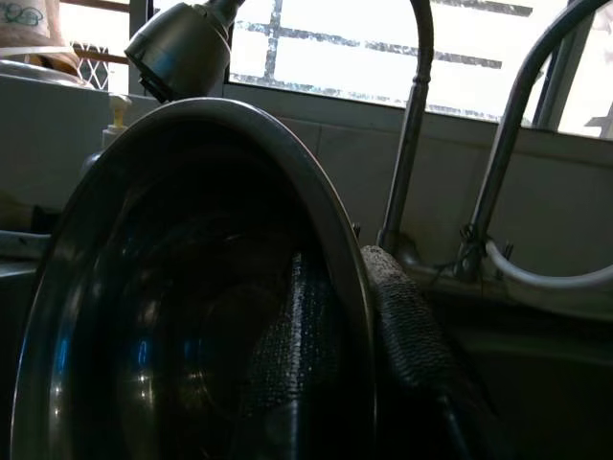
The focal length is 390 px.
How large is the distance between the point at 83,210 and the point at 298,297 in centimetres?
11.3

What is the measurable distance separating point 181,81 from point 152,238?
11.2cm

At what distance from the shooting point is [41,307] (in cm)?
14.8

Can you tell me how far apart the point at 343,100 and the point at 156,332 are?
0.402 m

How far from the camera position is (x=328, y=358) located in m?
0.060

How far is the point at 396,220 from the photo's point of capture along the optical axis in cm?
36.9

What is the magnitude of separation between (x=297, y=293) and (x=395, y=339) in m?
0.019

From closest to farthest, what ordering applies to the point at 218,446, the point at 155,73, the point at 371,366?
the point at 371,366
the point at 218,446
the point at 155,73

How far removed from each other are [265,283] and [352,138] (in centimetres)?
33.4

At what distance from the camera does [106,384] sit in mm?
151

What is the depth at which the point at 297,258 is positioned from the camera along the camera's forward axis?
0.263 ft

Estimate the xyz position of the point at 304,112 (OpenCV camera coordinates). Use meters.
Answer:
(-0.002, -0.142, 0.491)

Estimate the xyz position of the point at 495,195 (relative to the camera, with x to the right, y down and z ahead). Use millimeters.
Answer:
(178, -28, 361)

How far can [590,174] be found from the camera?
1.477 ft

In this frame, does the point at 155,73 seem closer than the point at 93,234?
No

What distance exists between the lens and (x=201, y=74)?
227 mm

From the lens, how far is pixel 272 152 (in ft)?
0.280

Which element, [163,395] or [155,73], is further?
[155,73]

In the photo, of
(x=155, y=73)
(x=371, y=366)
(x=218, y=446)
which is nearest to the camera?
(x=371, y=366)

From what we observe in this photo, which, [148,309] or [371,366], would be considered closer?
[371,366]

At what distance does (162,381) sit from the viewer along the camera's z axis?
15.1 cm

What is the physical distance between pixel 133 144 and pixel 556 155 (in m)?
0.502

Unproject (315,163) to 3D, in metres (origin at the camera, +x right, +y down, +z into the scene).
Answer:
(0.002, -0.013, 0.080)
